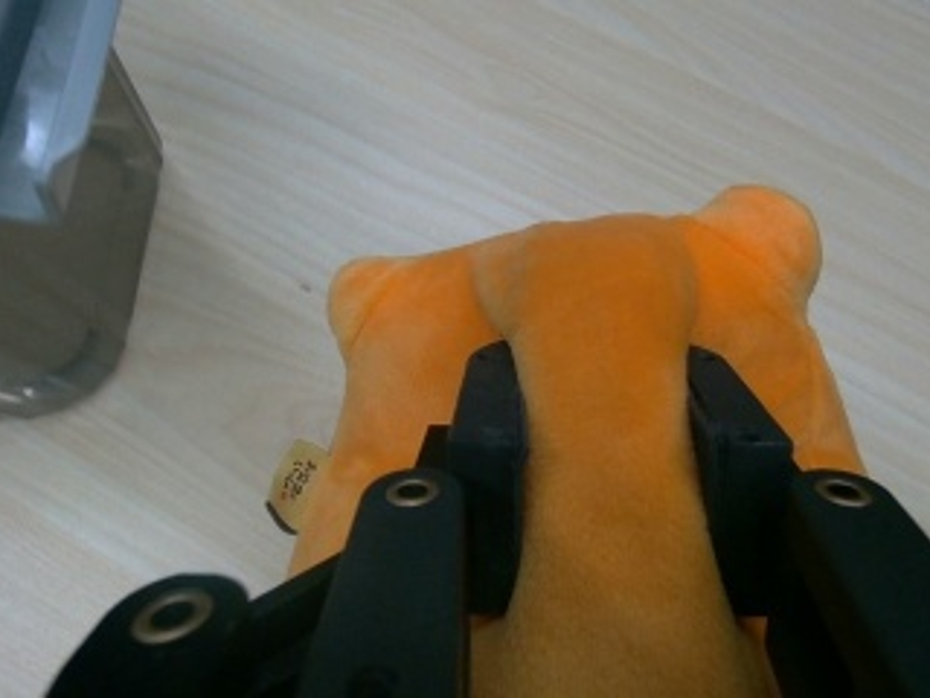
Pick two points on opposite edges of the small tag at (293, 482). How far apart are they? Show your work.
Actual size ≈ 2.8 cm
Edges: (276, 524), (310, 444)
Size in the image = √((310 - 276)² + (524 - 444)²) = 87 px
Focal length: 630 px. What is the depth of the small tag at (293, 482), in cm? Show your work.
Distance from the camera = focal length × actual size / size in the image = 630 × 2.8 / 87 = 20.3 cm
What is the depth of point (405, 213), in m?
0.254
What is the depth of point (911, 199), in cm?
28.2
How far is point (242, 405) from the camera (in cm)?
22.0
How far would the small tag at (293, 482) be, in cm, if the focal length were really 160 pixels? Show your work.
Distance from the camera = focal length × actual size / size in the image = 160 × 2.8 / 87 = 5.1 cm
